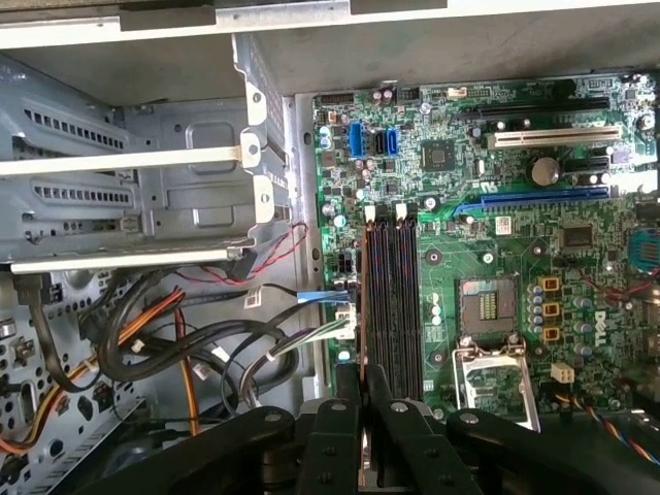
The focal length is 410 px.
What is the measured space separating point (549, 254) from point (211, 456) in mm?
282

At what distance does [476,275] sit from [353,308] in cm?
9.4

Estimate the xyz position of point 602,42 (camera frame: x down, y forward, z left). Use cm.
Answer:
(-12.1, 23.3, -15.8)

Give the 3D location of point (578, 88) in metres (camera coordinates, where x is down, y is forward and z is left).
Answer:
(-0.115, 0.282, -0.173)

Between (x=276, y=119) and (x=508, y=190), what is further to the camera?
(x=508, y=190)

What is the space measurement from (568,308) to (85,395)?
0.336 metres

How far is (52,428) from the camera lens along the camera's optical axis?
0.220 m

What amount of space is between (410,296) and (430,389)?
7.4cm

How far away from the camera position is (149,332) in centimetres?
29.0

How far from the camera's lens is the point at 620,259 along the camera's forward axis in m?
0.296

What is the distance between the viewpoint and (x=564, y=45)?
0.769 ft

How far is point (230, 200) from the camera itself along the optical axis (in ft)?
1.002

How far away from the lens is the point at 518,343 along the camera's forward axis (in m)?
0.300

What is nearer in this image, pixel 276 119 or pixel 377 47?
pixel 377 47

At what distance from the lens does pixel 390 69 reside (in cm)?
25.1

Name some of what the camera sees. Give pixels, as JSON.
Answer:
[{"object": "ram", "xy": [362, 299]}]

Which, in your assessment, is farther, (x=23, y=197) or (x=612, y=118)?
(x=612, y=118)

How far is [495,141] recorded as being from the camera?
274 mm
